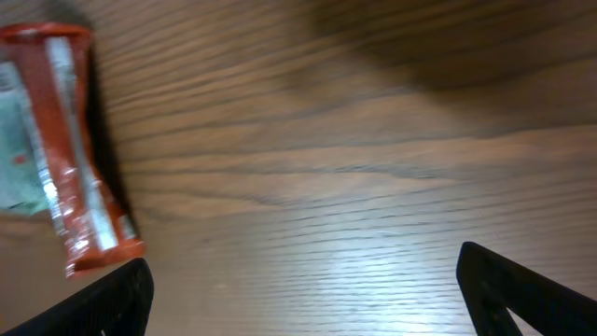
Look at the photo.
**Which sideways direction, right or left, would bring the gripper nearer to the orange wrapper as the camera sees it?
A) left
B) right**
A

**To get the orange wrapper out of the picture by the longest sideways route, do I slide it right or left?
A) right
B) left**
A

